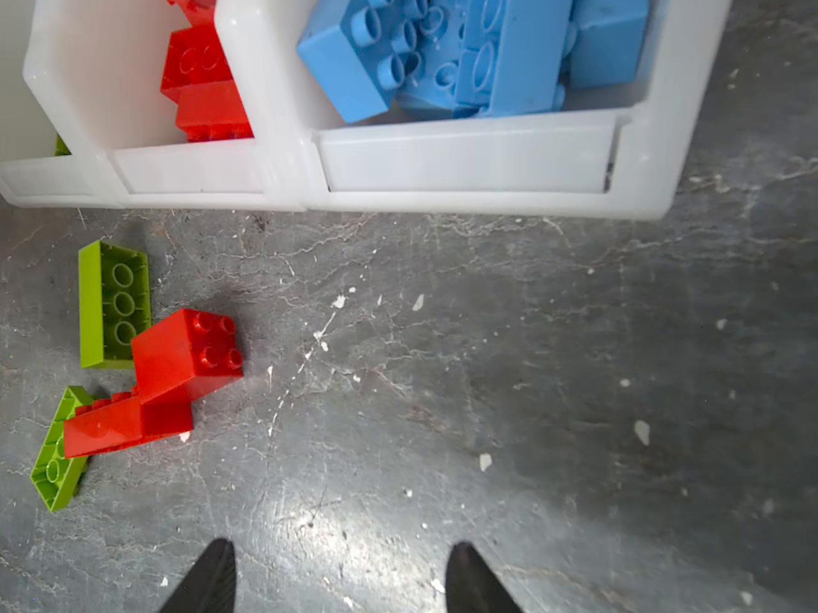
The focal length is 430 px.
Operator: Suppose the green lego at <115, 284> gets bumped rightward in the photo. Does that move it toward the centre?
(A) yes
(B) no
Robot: A
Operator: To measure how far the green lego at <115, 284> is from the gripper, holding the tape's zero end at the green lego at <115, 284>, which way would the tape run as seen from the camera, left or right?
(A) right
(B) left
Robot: A
